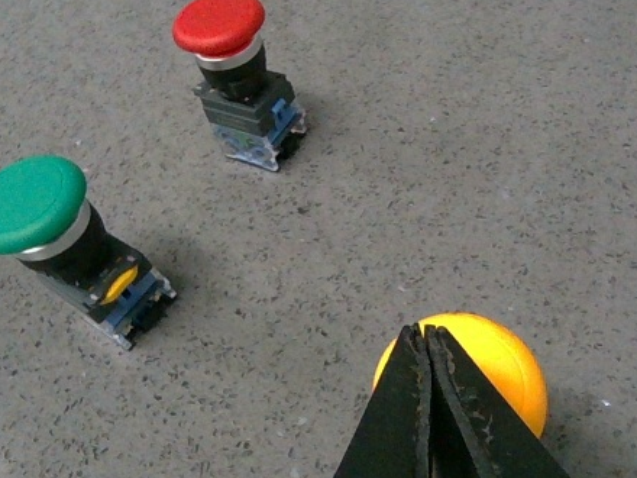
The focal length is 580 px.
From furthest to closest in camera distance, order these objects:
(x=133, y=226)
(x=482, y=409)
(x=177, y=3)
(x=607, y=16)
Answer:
(x=177, y=3) > (x=607, y=16) > (x=133, y=226) > (x=482, y=409)

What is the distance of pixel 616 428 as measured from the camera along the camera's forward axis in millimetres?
190

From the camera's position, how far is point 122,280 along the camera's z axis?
0.216 meters

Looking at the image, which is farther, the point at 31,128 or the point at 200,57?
the point at 31,128

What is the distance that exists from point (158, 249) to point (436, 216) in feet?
0.418

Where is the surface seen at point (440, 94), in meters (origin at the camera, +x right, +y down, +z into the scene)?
(0.065, -0.076, 0.298)

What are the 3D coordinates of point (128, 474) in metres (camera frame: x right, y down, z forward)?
(-0.068, 0.084, 0.213)

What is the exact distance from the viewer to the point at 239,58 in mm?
240

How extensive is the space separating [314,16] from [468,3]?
0.096 metres

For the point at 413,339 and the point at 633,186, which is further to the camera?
the point at 633,186

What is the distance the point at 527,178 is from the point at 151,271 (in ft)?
0.552

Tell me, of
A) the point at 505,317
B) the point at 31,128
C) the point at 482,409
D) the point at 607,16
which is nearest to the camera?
the point at 482,409

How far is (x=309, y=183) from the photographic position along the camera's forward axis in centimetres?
27.8

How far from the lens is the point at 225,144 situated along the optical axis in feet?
0.952

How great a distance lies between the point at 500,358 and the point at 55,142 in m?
0.284

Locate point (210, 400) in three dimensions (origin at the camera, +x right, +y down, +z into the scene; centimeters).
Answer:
(-4.0, 6.1, 22.3)

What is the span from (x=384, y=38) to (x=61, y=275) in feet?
0.735

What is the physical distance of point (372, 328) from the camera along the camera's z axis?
0.749ft

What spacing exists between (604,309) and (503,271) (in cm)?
4.0

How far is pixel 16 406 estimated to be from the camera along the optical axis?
0.237 metres

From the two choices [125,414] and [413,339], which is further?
[125,414]

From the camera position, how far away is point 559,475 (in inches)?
2.56

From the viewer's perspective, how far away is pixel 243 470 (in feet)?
0.676
